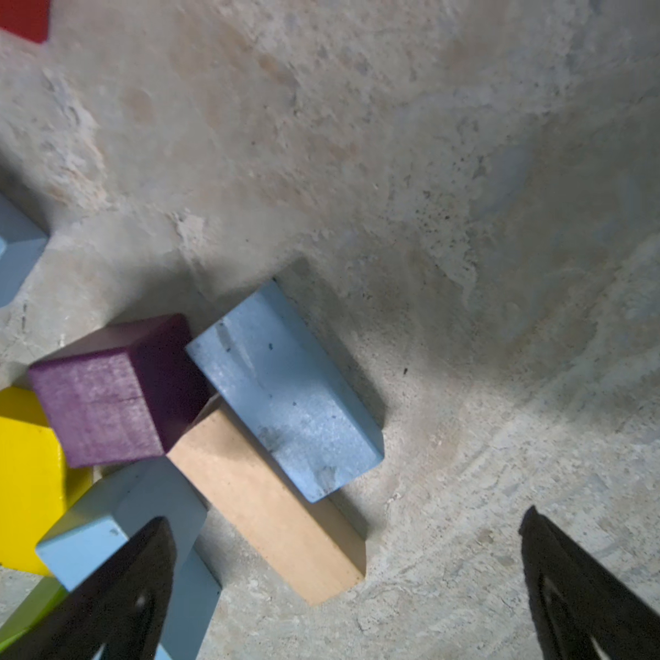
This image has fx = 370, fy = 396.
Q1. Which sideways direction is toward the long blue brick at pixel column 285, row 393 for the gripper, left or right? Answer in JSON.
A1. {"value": "left"}

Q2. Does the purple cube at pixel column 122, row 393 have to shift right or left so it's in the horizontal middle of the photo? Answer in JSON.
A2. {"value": "right"}

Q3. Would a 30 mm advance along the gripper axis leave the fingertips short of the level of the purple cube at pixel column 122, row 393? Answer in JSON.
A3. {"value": false}

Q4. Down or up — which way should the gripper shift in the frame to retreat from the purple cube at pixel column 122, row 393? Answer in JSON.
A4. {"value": "down"}

